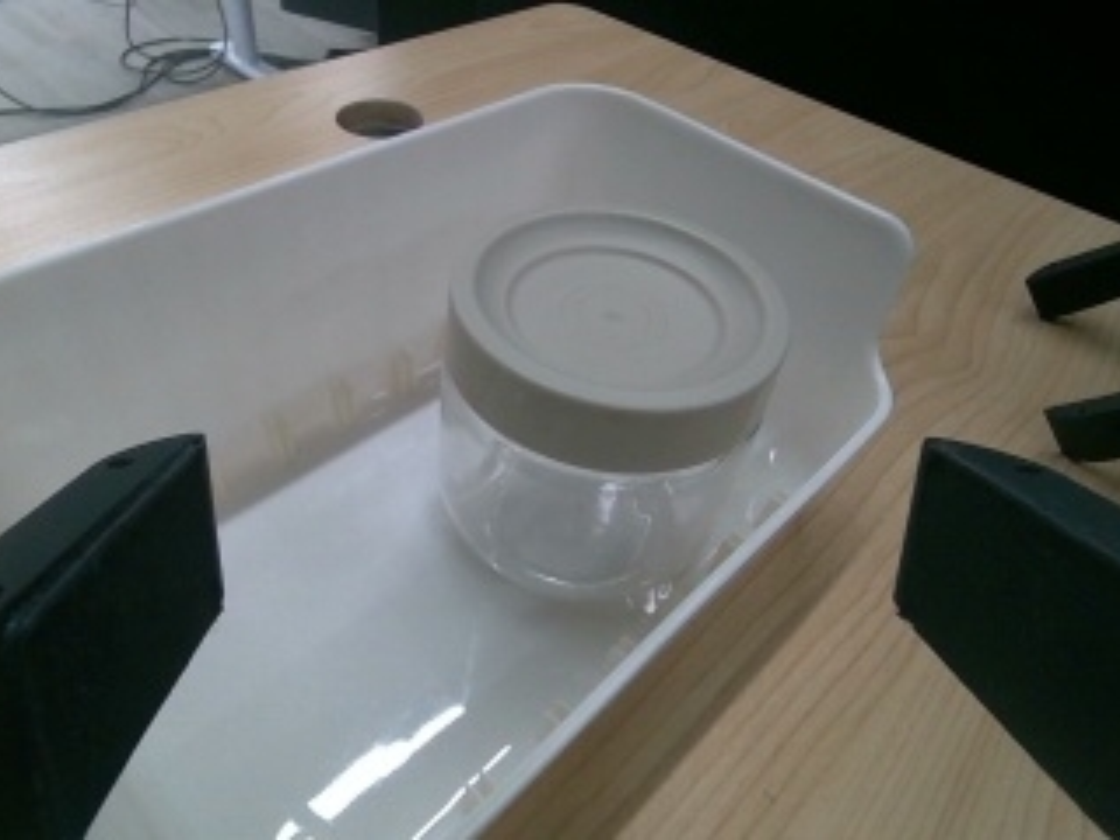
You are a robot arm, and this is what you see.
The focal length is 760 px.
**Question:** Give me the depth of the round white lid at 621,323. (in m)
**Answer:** About 0.175 m.

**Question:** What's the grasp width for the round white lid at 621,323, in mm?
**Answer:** About 72 mm.

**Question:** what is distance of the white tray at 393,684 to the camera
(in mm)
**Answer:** About 200 mm.

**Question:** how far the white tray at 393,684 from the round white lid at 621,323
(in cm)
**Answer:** About 11.0 cm.

